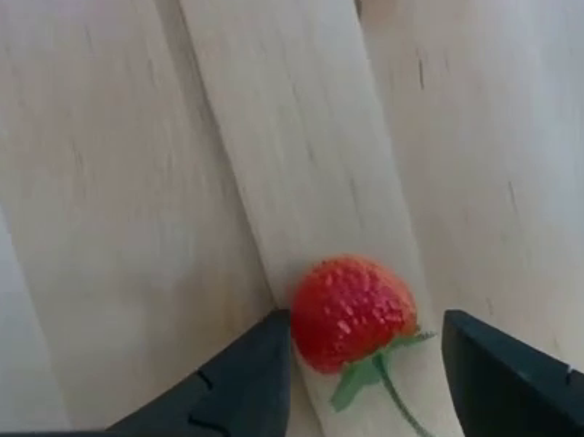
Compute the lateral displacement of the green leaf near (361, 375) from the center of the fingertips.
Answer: left 0.4 cm
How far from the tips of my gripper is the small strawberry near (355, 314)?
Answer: 0.9 cm
